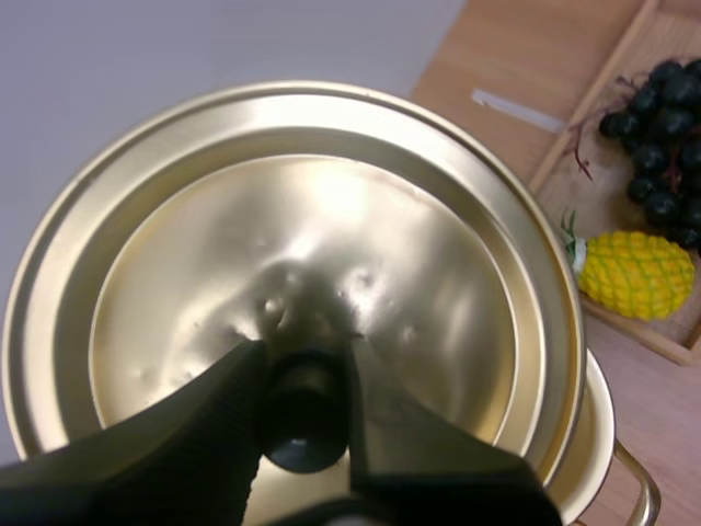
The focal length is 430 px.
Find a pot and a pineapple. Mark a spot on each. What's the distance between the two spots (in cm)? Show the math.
Pot: pixel (290, 214), depth ≈ 14.6 cm
Pineapple: pixel (633, 273), depth ≈ 27.0 cm
Difference across the image ≈ 20.1 cm
Depth difference = 27.0 - 14.6 = 12.4 cm
Total distance = sqrt(difference across the image^2 + depth difference^2) = sqrt(20.1^2 + 12.4^2) = 23.6 cm
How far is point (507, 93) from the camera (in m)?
0.388
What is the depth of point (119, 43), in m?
0.549
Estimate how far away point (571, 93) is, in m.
0.370
